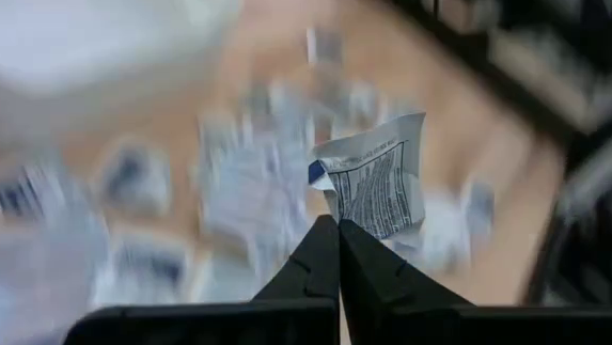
Check if pixel column 362, row 59 is closer to camera than pixel column 474, row 46. Return a boolean.
true

I'm trying to tell which is farther from the camera, pixel column 582, row 221 or pixel column 533, row 61. Reply in plain English.
Of pixel column 582, row 221 and pixel column 533, row 61, the more distant from the viewpoint is pixel column 533, row 61.

Looking at this photo, what's the depth of pixel column 127, row 231 in centimetres? Reply in plain English.
Pixel column 127, row 231 is at a depth of 20.9 centimetres.

